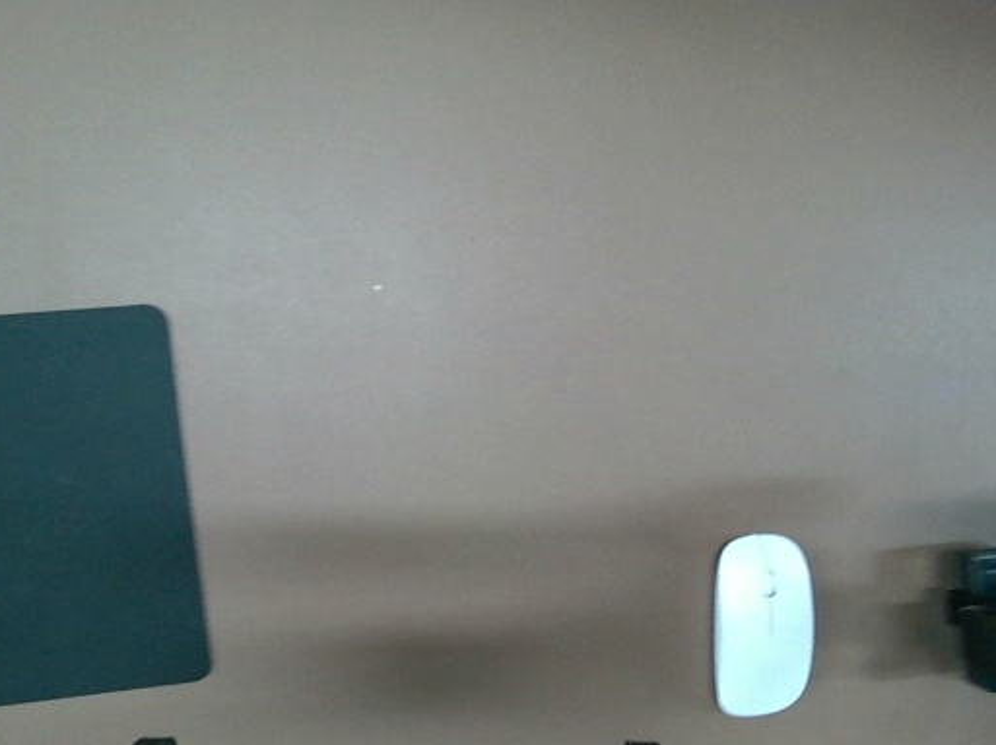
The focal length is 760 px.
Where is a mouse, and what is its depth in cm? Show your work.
Pixel: (763, 586)
Opposite edges: (764, 534), (764, 714)
Size in pixels = 714 - 534 = 180 px
True size ~ 11.1 cm
Depth = focal length * true size / size in pixels = 760 * 11.1 / 180 = 46.9 cm
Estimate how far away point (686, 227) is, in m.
0.43
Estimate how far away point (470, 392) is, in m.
0.42
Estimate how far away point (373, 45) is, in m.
0.40
